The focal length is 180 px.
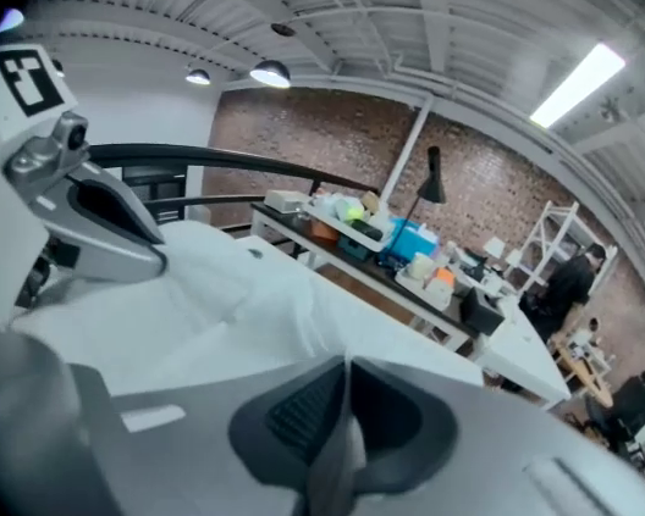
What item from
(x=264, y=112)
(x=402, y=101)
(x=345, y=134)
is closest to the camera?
(x=402, y=101)

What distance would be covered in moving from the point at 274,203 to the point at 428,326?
137.5cm

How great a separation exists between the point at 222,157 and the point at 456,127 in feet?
9.354

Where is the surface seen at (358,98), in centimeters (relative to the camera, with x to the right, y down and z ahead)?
(50.4, -263.5, 246.2)

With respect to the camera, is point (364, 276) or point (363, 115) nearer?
point (364, 276)

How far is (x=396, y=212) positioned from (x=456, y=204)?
2.866ft

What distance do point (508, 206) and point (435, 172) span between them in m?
2.378

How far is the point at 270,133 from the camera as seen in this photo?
3.545 meters

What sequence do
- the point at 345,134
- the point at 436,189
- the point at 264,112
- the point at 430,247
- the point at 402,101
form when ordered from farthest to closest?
1. the point at 264,112
2. the point at 345,134
3. the point at 402,101
4. the point at 430,247
5. the point at 436,189

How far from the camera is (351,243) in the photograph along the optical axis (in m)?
0.728

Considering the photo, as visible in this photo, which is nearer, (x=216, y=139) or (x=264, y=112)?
(x=264, y=112)

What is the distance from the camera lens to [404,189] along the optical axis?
2.455 meters

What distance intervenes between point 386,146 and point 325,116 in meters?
1.287

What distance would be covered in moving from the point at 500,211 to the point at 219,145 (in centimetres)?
654.2

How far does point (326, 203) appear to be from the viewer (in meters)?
0.751

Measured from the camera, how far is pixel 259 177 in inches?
155.31

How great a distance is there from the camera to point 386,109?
7.523 feet

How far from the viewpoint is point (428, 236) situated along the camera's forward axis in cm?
91.6

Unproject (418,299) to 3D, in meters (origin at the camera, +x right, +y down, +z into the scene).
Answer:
(0.342, 0.149, 0.595)

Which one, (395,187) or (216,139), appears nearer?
(395,187)

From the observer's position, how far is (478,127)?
165.7cm

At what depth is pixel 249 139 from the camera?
3898 millimetres

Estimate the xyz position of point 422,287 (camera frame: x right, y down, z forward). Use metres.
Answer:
(0.389, 0.114, 0.651)
